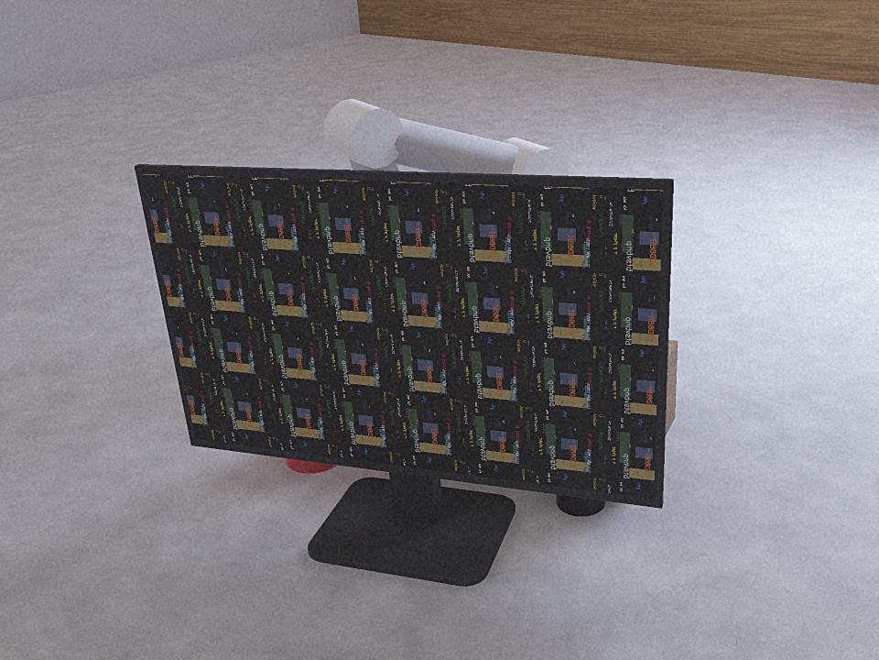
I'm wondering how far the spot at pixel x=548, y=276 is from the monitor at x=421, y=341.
Approximately 0.166 meters.

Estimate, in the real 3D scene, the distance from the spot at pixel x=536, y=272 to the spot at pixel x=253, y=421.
Approximately 0.417 meters.

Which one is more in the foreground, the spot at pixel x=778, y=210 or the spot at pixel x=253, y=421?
The spot at pixel x=253, y=421.

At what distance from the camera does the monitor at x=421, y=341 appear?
Approximately 1.055 meters.

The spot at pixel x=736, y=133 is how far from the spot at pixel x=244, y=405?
Approximately 2.018 meters.

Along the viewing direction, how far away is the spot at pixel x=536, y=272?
Approximately 0.977 meters.

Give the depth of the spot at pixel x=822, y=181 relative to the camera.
Approximately 2.308 meters.

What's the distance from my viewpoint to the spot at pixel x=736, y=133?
Approximately 2.757 meters.

